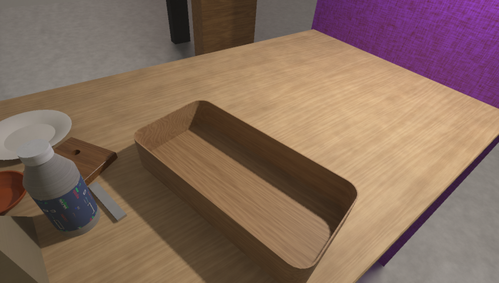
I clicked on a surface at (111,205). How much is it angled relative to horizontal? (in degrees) About 0 deg.
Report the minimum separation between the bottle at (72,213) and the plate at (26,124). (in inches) About 5.3 in.
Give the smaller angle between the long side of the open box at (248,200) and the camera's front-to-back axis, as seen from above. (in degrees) About 54 deg.
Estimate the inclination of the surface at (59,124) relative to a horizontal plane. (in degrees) About 24 deg.
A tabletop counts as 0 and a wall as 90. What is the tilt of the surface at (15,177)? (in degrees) About 50 deg.
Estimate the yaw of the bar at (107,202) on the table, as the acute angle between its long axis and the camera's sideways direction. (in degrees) About 41 deg.
